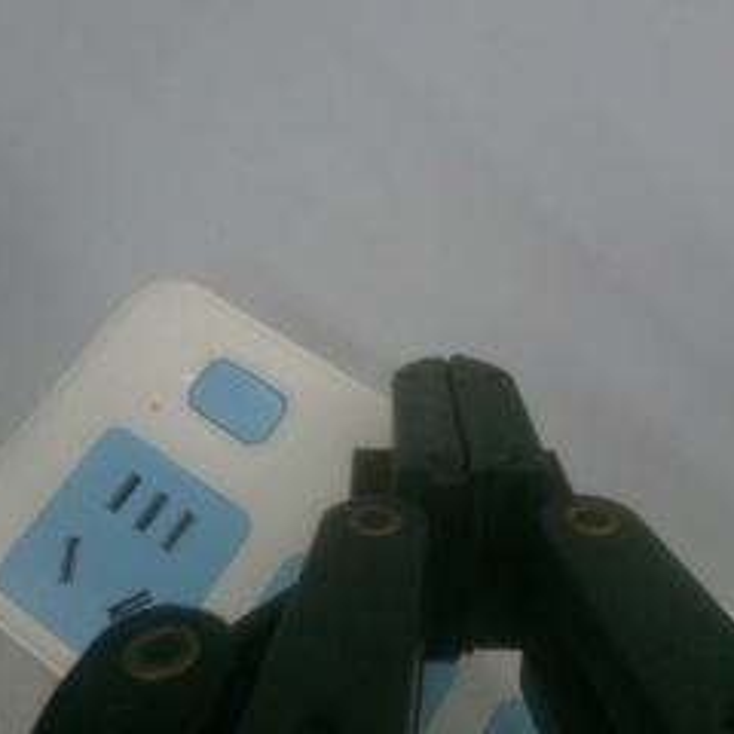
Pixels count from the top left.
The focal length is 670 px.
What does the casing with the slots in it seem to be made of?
It seems to be made of smooth, hard plastic.
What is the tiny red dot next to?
The tiny red dot is on the white casing, next to the rounded blue button.
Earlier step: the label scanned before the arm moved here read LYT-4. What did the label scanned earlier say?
The label scanned earlier read LYT-4.
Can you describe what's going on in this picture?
A dark gripper with its jaws closed reaches in from the bottom of the view, partly covering a white power strip with blue socket panels. The strip lies at an angle on a plain, pale grey surface. The picture is a little soft and dim.
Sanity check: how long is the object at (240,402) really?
1.7 centimetres.
